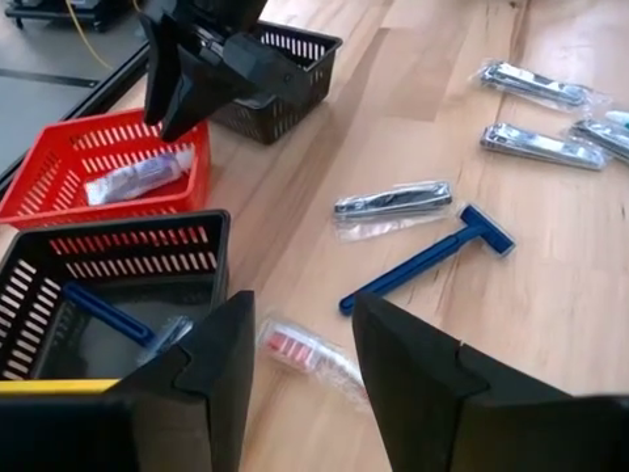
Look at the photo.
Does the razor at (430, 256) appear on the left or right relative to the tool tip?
Right

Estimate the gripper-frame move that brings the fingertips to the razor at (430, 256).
3.6 inches right, 1.7 inches down and 5.8 inches forward

